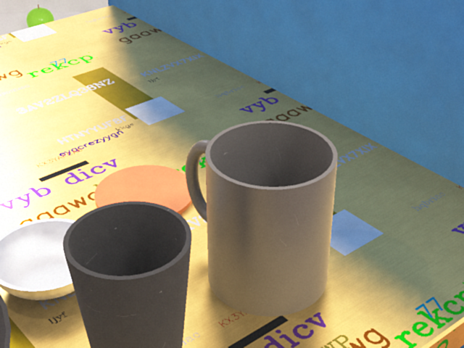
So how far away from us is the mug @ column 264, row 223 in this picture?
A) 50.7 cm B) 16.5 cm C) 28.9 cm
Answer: A) 50.7 cm
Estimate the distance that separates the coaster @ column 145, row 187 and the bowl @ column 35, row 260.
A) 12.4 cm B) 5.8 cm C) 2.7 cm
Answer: A) 12.4 cm
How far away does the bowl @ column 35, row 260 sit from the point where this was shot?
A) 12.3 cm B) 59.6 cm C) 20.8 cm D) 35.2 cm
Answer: B) 59.6 cm
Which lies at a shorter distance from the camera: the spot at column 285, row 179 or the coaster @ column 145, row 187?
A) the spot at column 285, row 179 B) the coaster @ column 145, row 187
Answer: A) the spot at column 285, row 179
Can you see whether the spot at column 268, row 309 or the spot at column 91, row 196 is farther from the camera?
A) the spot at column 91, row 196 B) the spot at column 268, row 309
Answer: A) the spot at column 91, row 196
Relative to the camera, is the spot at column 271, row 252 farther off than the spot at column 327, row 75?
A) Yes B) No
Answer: B) No
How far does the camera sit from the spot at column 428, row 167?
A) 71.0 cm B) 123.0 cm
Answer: A) 71.0 cm
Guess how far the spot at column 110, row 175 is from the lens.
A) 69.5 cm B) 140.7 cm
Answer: A) 69.5 cm
